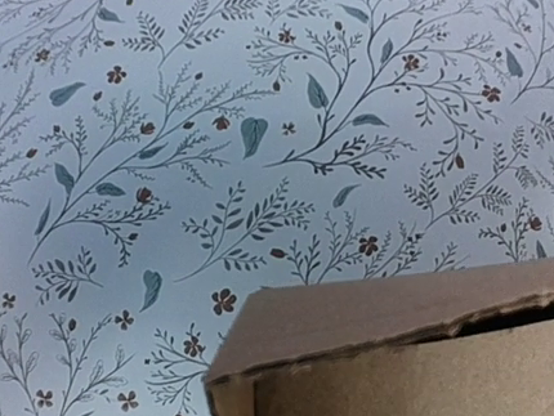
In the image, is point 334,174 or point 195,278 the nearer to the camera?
point 195,278

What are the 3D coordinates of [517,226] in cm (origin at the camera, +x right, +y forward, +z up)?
(18.7, 30.7, -1.2)

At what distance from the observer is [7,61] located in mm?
333

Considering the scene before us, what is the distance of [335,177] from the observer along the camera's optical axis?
0.31m

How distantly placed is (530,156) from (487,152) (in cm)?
4.3

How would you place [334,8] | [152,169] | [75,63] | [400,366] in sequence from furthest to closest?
[334,8] > [75,63] > [152,169] > [400,366]

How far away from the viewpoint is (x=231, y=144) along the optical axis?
1.033 ft

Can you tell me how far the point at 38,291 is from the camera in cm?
27.6

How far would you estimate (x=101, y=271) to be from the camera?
28.3 cm

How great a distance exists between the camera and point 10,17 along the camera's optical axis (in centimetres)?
34.9

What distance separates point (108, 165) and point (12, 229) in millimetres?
90

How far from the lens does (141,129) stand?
316 mm

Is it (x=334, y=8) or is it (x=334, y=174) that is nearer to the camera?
(x=334, y=174)

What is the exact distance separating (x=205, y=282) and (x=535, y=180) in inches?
10.70

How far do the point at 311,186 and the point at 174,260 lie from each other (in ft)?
0.35

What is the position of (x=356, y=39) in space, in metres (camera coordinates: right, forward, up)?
(0.068, 0.350, 0.142)

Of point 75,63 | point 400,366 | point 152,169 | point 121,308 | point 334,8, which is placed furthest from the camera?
point 334,8

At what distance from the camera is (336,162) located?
0.31 metres

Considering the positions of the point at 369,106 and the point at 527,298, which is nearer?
the point at 527,298

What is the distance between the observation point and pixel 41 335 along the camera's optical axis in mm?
267

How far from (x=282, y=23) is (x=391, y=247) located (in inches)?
8.05

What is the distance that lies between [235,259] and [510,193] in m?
0.22

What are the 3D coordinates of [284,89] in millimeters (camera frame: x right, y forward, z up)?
(6, 331, 91)
